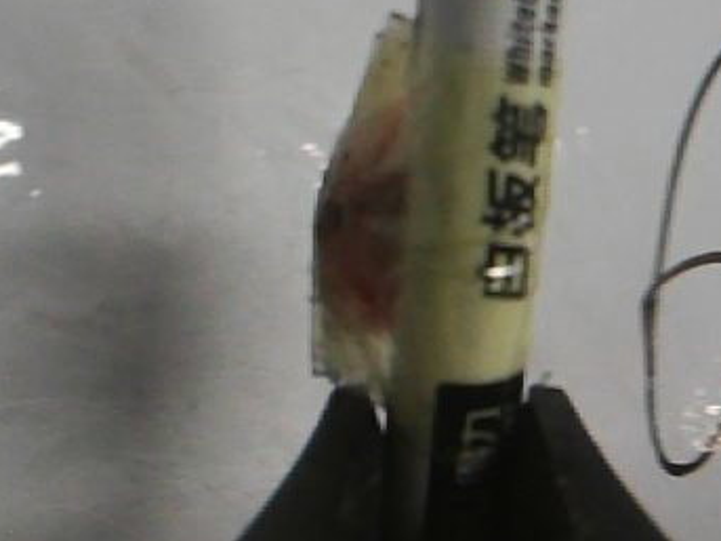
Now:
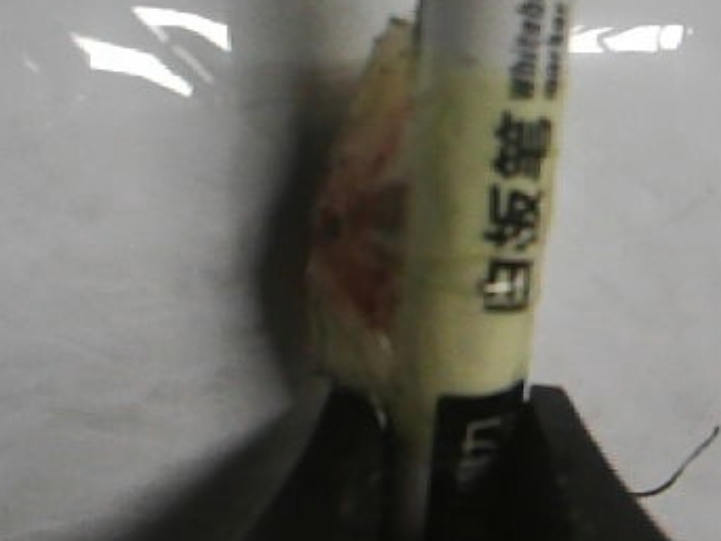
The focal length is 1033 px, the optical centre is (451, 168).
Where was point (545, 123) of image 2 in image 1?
moved
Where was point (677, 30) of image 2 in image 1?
hidden
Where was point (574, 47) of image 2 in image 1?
hidden
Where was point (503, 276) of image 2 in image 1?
moved
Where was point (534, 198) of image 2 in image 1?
moved
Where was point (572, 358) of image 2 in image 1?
hidden
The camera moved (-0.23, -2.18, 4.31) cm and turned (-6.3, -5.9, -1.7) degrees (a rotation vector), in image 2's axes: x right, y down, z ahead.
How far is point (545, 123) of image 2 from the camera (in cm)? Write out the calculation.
Same point in image 1: it moved, so can't triangulate
Estimated depth: about 8.8 cm
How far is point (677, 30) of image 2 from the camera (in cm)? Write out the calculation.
Same point in image 1: hidden, so can't triangulate
Estimated depth: about 14.8 cm
